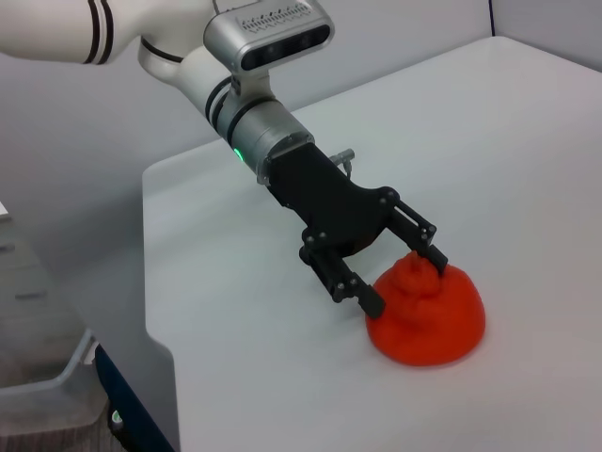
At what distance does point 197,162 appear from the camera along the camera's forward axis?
0.824 m

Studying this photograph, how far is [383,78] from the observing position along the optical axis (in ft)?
2.914

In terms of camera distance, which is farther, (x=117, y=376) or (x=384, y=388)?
(x=117, y=376)

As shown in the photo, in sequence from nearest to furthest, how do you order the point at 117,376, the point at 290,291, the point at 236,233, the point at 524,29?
the point at 290,291 < the point at 236,233 < the point at 524,29 < the point at 117,376

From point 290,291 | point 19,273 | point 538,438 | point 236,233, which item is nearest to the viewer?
point 538,438

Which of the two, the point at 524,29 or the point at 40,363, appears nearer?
the point at 524,29

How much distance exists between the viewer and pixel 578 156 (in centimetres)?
57.6

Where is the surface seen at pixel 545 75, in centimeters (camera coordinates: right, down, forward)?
(30.6, -19.5, 74.0)

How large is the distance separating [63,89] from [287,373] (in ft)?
1.793

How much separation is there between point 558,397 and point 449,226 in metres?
0.210

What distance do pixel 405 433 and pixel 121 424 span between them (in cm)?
100.0

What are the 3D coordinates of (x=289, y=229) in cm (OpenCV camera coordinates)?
(-1.9, 0.2, 61.6)

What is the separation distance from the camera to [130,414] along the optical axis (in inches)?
45.34

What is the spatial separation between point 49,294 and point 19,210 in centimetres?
85.8

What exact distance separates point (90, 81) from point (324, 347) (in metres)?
0.535

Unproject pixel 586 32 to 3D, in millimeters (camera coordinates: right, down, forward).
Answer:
(346, -242, 712)

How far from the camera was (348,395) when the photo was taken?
41.4cm

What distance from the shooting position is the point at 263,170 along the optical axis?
45.4cm

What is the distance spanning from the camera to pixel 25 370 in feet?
5.894

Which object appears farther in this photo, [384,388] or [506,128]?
[506,128]

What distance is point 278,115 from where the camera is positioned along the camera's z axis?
1.525ft

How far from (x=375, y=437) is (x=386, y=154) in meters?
0.389

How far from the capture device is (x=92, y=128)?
81.5 centimetres
